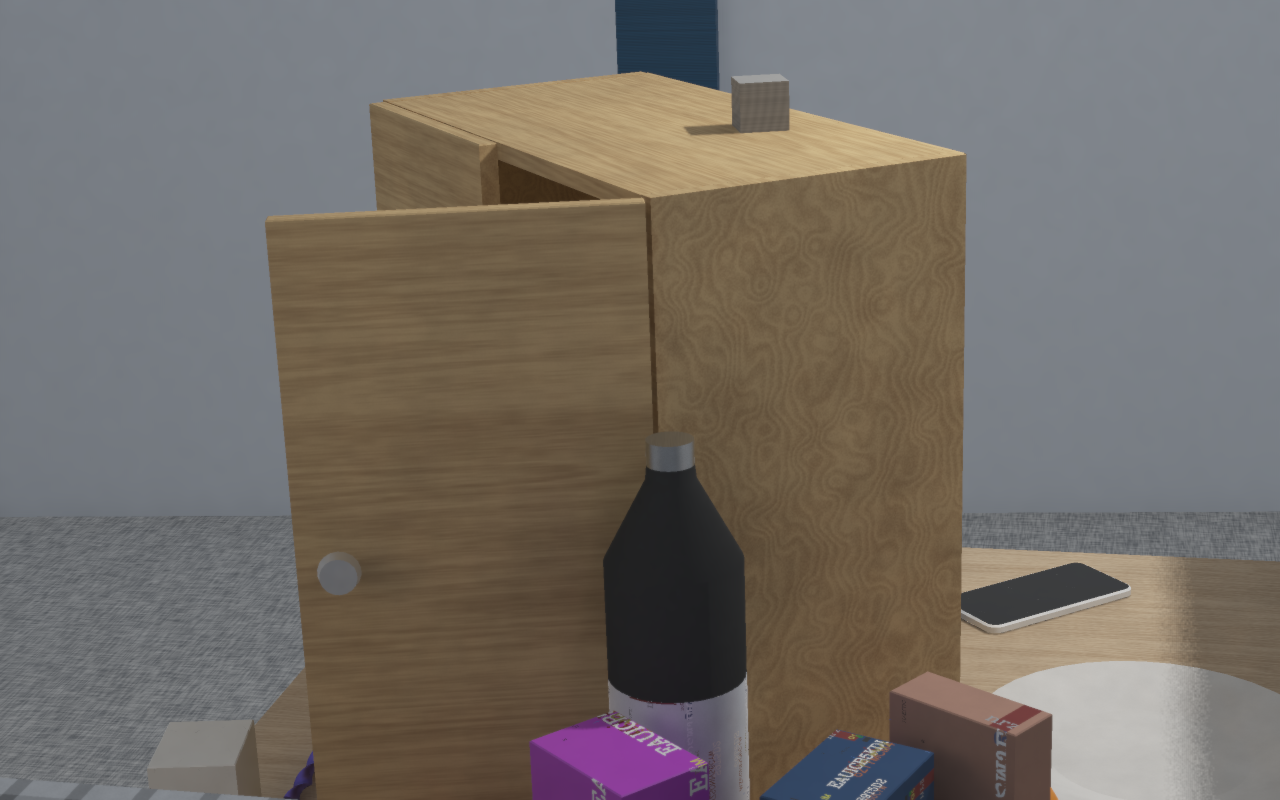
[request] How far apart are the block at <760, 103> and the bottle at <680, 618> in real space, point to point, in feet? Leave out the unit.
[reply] 1.4
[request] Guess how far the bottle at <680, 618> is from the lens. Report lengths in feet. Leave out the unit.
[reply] 4.1
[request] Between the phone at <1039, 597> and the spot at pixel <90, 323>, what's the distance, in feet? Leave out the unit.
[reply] 10.0
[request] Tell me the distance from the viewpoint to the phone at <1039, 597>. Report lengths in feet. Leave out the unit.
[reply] 5.8
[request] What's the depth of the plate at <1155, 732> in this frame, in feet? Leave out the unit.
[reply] 5.0
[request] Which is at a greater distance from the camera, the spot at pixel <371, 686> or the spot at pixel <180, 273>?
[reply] spot at pixel <180, 273>
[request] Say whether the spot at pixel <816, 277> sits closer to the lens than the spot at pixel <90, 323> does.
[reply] yes
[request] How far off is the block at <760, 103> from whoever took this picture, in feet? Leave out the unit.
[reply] 4.9
